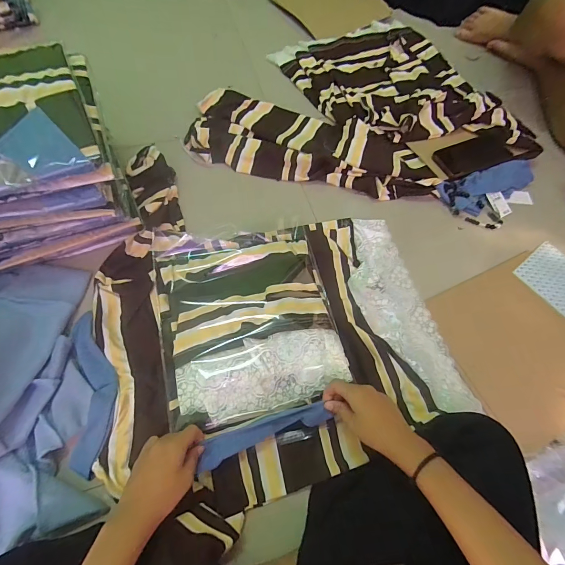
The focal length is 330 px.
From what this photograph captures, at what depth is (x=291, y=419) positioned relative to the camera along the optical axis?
44.4 cm

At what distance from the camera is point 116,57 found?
0.781 meters

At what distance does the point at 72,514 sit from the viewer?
0.406m

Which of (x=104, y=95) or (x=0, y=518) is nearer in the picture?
(x=0, y=518)

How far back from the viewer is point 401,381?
0.503 m

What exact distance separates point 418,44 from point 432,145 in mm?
347

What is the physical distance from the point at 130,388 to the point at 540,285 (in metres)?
0.709

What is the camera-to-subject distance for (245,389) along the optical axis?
1.513ft

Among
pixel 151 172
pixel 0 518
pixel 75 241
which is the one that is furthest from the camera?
pixel 151 172

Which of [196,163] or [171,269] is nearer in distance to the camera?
[171,269]

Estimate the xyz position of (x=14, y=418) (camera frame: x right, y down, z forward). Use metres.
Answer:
(-0.342, 0.174, 0.420)

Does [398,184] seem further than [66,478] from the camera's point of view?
Yes

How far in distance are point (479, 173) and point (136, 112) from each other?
2.390 ft

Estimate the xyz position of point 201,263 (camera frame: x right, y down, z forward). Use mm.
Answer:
(-133, -31, 544)

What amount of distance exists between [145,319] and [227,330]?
0.453 ft

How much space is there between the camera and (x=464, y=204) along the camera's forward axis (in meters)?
0.647

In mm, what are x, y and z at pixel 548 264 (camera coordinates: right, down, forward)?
(493, -33, 611)

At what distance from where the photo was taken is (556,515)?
446 mm

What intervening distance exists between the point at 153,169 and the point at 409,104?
560mm

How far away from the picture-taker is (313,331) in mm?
491

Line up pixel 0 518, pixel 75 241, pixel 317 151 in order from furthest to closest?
pixel 317 151 → pixel 75 241 → pixel 0 518

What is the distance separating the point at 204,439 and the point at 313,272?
0.299m

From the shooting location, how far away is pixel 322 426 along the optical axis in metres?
0.470
